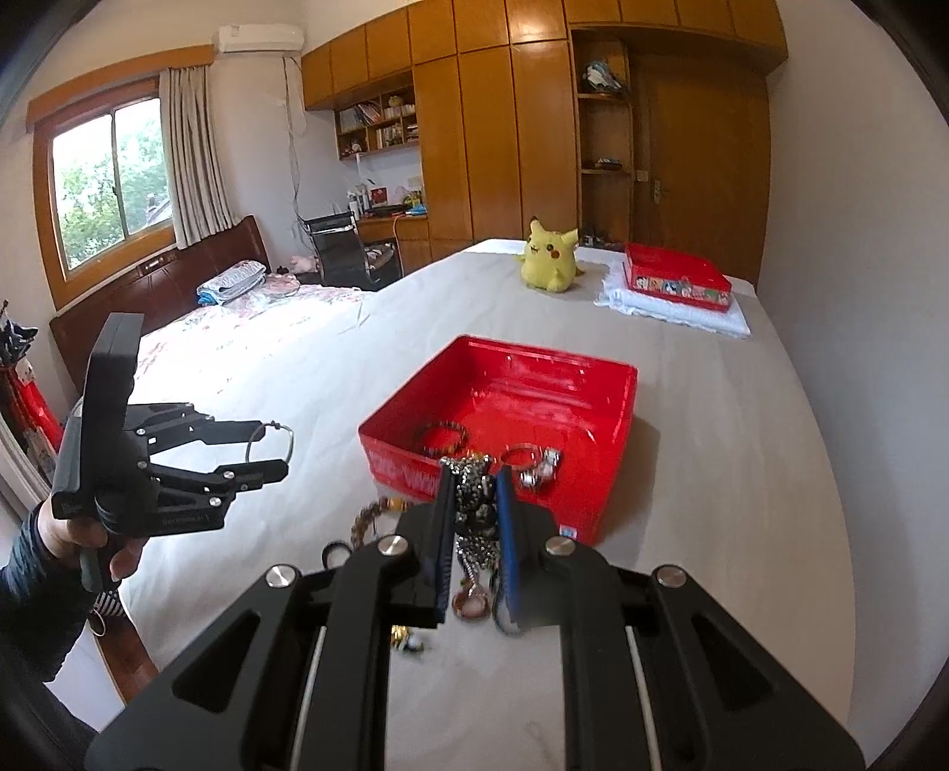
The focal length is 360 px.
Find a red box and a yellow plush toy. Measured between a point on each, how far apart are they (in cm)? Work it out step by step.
Red box: at (667, 274), depth ≈ 67.6 cm
Yellow plush toy: at (548, 268), depth ≈ 76.0 cm
Offset in the image plane ≈ 25.1 cm
Depth offset = 76.0 - 67.6 = 8.4 cm
Straight-line distance = √(offset in the image plane² + depth offset²) = √(25.1² + 8.4²) = 26.5 cm
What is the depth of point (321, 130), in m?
2.532
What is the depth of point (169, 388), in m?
1.233
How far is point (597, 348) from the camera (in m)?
0.584
